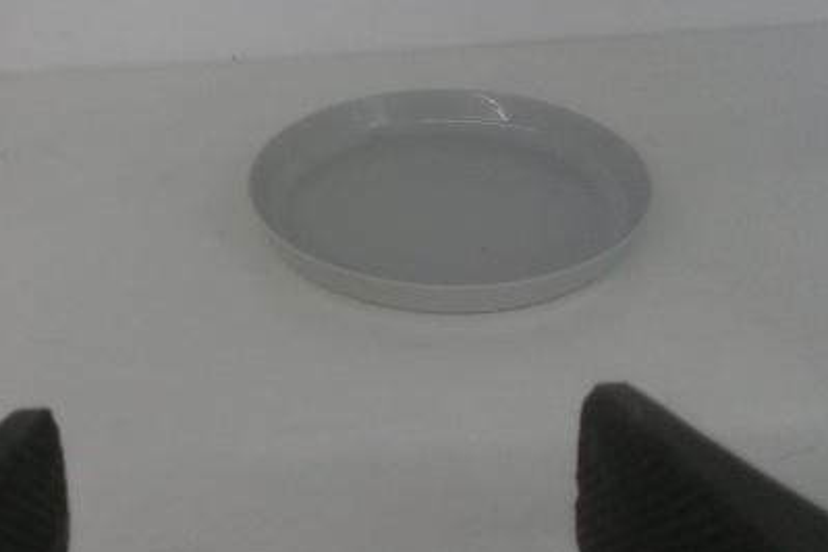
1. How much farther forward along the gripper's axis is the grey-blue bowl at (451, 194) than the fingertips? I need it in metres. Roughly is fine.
0.34 metres.
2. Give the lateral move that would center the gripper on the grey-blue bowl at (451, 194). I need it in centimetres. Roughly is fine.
7 centimetres to the right.
